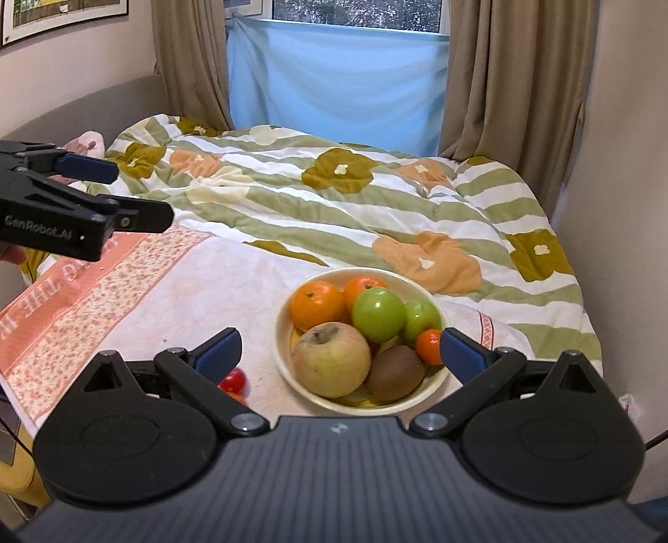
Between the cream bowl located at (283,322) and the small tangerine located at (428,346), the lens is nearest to the small tangerine.
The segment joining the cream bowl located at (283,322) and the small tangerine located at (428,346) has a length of 15.9 cm.
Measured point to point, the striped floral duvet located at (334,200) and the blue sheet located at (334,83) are 82.2 cm apart.
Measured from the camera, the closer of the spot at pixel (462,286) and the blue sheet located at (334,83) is the spot at pixel (462,286).
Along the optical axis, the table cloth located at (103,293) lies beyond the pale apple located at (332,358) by 12.5 cm.
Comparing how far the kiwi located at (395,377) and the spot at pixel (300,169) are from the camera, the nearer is the kiwi located at (395,377).
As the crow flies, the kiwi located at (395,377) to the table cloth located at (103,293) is 43.1 cm.
